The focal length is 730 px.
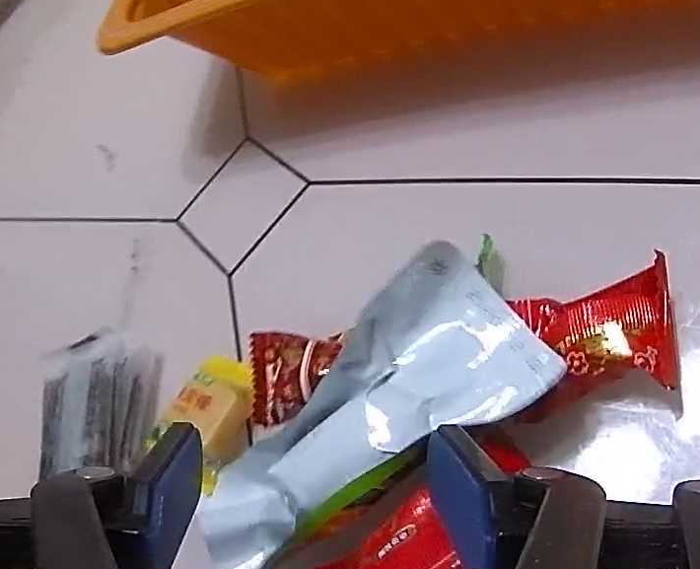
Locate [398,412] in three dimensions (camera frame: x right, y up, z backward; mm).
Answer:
(12, -31, -180)

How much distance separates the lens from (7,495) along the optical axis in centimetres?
27.9

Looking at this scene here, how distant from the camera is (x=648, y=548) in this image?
8.3 centimetres

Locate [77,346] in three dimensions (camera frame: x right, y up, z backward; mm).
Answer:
(-105, -25, -271)

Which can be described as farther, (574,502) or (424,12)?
(424,12)

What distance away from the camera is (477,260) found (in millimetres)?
214

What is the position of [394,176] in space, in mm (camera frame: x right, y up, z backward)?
(15, 37, -249)

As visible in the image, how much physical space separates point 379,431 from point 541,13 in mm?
152

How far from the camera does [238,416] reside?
22.7 cm

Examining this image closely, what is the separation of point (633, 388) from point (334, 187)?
128mm

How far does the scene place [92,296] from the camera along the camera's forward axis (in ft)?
0.990

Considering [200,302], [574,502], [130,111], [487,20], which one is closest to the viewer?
[574,502]

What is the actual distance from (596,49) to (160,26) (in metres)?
0.149

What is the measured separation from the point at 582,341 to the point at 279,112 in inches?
6.57

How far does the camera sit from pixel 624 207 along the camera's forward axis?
203mm

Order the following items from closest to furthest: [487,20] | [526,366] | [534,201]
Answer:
[526,366] < [534,201] < [487,20]

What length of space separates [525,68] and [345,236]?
85 mm

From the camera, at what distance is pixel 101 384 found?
0.244 m

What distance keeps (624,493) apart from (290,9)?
18.2cm

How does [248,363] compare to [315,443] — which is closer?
[315,443]

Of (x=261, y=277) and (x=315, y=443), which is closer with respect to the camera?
(x=315, y=443)

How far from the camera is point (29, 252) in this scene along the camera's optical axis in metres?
0.342

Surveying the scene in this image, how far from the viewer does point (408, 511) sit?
171 millimetres
